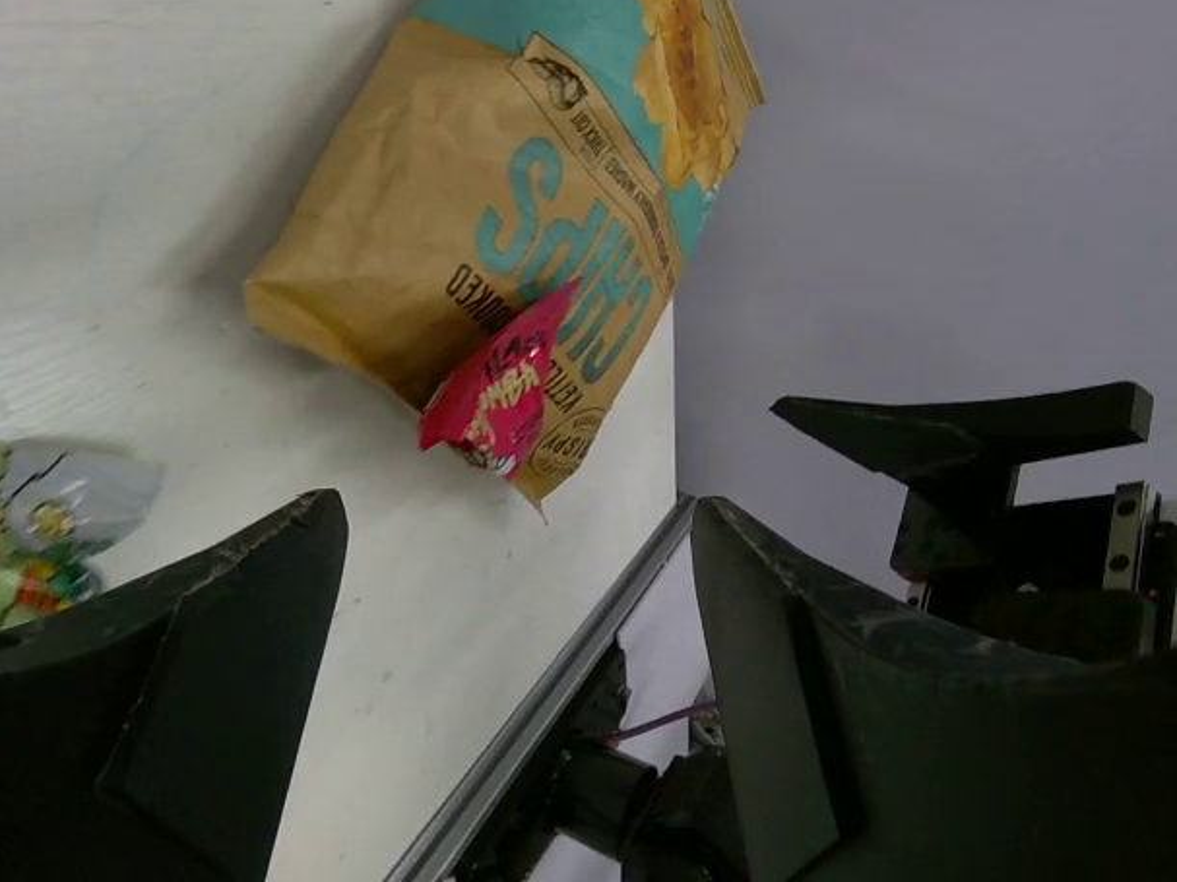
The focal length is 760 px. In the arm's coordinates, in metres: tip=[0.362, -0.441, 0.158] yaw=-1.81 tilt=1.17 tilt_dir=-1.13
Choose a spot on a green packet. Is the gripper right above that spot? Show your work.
Green packet: at (24, 508)
Spot straight below the gripper: (111, 424)
Gap right in the picture ≈ -0.032 m
Gap up in the picture ≈ -0.011 m
Picture right, in the arm's axes = (cos(yaw), sin(yaw)) = (cos(-1.81), sin(-1.81)) = (-0.237, -0.972)
Picture up, in the arm's axes = (-sin(yaw), cos(yaw)) = (0.972, -0.237)
Move = gap right * picture right + gap up * picture up = -0.032 * (-0.237, -0.972) + (-0.011) * (0.972, -0.237) = (-0.003, 0.034) m
Goal = tip + move = (0.362, -0.441) + (-0.003, 0.034) = (0.359, -0.407) m
Length of the move = sqrt((-0.003)^2 + 0.034^2) = 0.034 m
Lined up (within 0.02 m)? 0.034 >= 0.02, so no
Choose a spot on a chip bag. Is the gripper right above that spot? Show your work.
Chip bag: at (541, 134)
Spot straight below the gripper: (111, 424)
Gap right in the picture ≈ 0.132 m
Gap up in the picture ≈ 0.084 m
Picture right, in the arm's axes = (cos(yaw), sin(yaw)) = (cos(-1.81), sin(-1.81)) = (-0.237, -0.972)
Picture up, in the arm's axes = (-sin(yaw), cos(yaw)) = (0.972, -0.237)
Move = gap right * picture right + gap up * picture up = 0.132 * (-0.237, -0.972) + 0.084 * (0.972, -0.237) = (0.050, -0.148) m
Goal = tip + move = (0.362, -0.441) + (0.050, -0.148) = (0.412, -0.589) m
Length of the move = sqrt(0.050^2 + (-0.148)^2) = 0.156 m
Lined up (within 0.02 m)? 0.156 >= 0.02, so no
